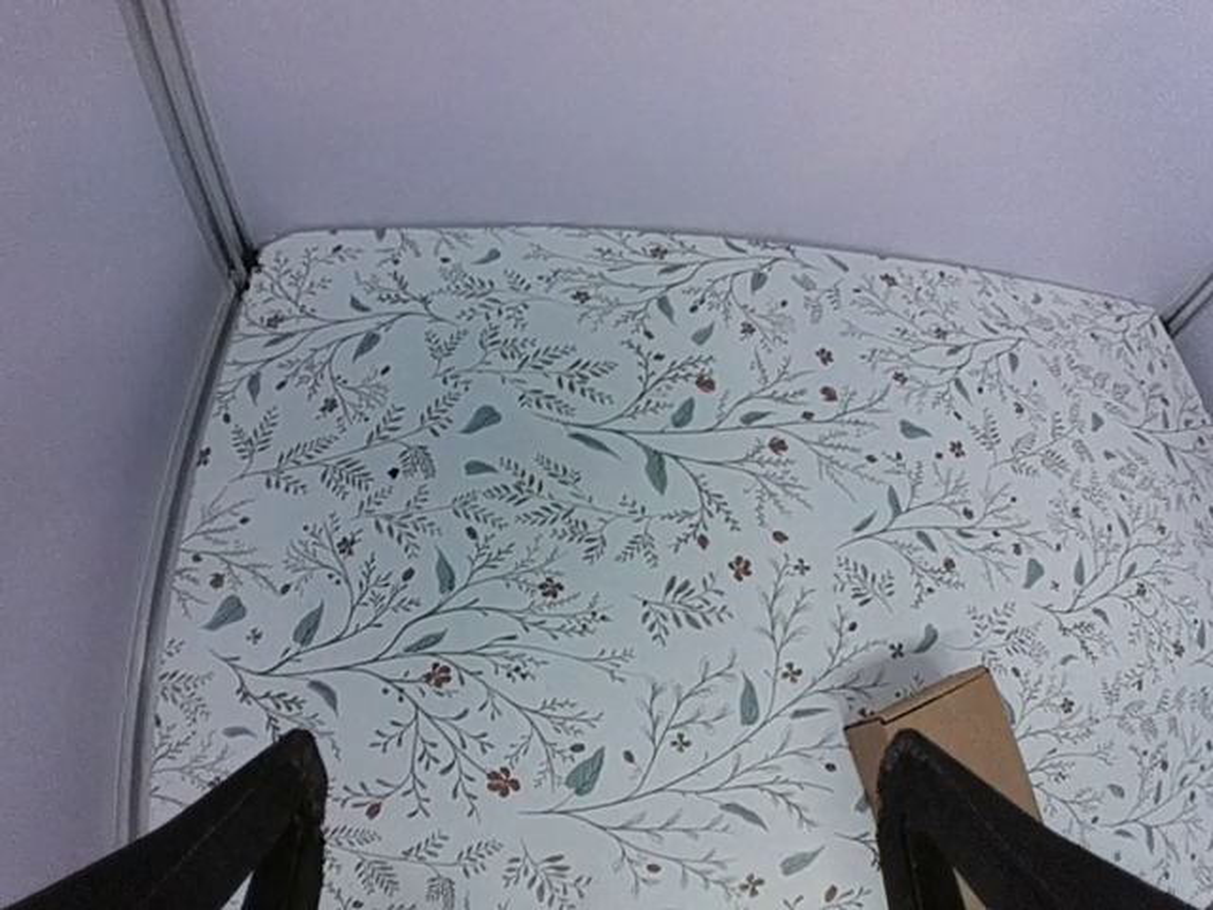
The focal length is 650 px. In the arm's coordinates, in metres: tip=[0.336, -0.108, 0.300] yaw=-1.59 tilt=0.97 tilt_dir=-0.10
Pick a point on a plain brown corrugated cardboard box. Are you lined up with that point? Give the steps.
Plain brown corrugated cardboard box: pixel (958, 711)
Going straight down, the gripper lands at: (540, 788)
Error right in the picture ≈ 0.250 m
Error up in the picture ≈ 0.030 m
Picture right, in the arm's axes = (cos(yaw), sin(yaw)) = (cos(-1.59), sin(-1.59)) = (-0.019, -1.000)
Picture up, in the arm's axes = (-sin(yaw), cos(yaw)) = (1.000, -0.019)
Move = error right * picture right + error up * picture up = 0.250 * (-0.019, -1.000) + 0.030 * (1.000, -0.019) = (0.025, -0.251) m
Goal = tip + move = (0.336, -0.108) + (0.025, -0.251) = (0.361, -0.359) m
Length of the move = sqrt(0.025^2 + (-0.251)^2) = 0.252 m
Lined up (within 0.02 m)? 0.252 >= 0.02, so no
